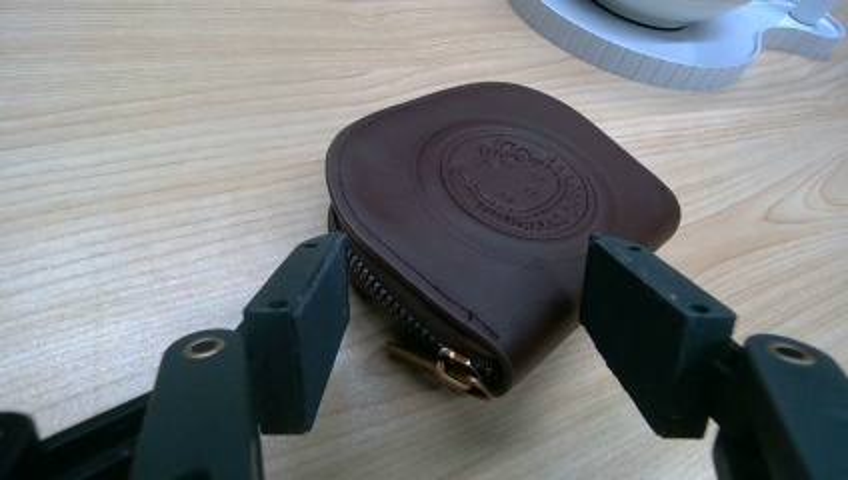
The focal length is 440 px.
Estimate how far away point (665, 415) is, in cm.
7.2
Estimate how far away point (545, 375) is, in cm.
13.2
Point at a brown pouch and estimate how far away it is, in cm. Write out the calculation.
Pixel: (479, 179)
Edges: (379, 112), (577, 318)
Span in pixels = √((577 - 379)² + (318 - 112)²) = 286 px
True span ≈ 8.4 cm
Distance from the camera = focal length · true span / span in pixels = 440 · 8.4 / 286 = 12.9 cm
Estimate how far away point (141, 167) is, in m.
0.14
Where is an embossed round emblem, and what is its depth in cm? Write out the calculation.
Pixel: (517, 183)
Edges: (442, 159), (592, 209)
Span in pixels = √((592 - 442)² + (209 - 159)²) = 158 px
True span ≈ 4.8 cm
Distance from the camera = focal length · true span / span in pixels = 440 · 4.8 / 158 = 13.4 cm
